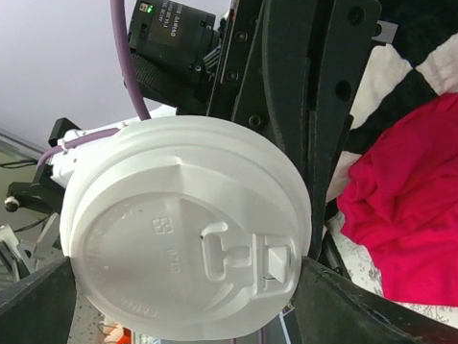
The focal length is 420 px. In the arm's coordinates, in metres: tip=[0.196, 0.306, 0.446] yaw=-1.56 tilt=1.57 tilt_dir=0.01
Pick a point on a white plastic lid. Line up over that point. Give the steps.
White plastic lid: pixel (186, 226)
Spot straight below the gripper: right of the picture
Gap right in the picture ≈ 0.022 m (as if seen from straight overhead; perspective puts the point's pixel left of the landing spot)
Gap up in the picture ≈ -0.005 m
Picture right, in the arm's axes = (cos(yaw), sin(yaw)) = (cos(-1.56), sin(-1.56)) = (0.011, -1.000)
Picture up, in the arm's axes = (-sin(yaw), cos(yaw)) = (1.000, 0.011)
Move = gap right × picture right + gap up × picture up = 0.022 × (0.011, -1.000) + (-0.005) × (1.000, 0.011) = (-0.005, -0.022) m
Target = tip + move = (0.196, 0.306) + (-0.005, -0.022) = (0.191, 0.284) m
Length of the move = √((-0.005)² + (-0.022)²) = 0.023 m
Lined up before the move (within 0.02 m)? 0.023 ≥ 0.02, so no
